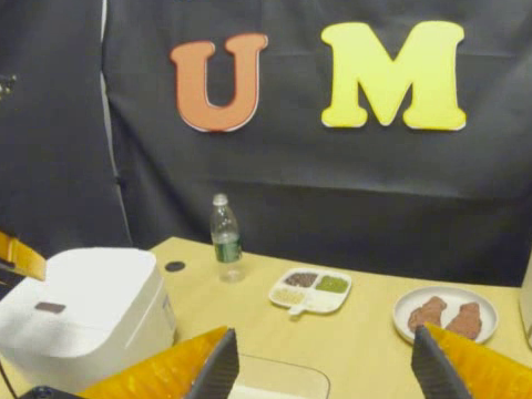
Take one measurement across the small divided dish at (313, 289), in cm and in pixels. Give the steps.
Physical size ≈ 17.5 cm
Opposite edges: (269, 292), (348, 292)
Size in the image = 348 - 269 = 79 px
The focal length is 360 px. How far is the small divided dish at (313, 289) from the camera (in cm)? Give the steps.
Distance = focal length × physical size / size in the image = 360 × 17.5 / 79 = 79.7 cm
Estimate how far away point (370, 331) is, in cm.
63.1
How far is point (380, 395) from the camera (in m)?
0.468
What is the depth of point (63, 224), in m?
0.948
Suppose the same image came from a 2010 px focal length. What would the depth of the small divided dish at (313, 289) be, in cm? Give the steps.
Distance = focal length × physical size / size in the image = 2010 × 17.5 / 79 = 445.3 cm
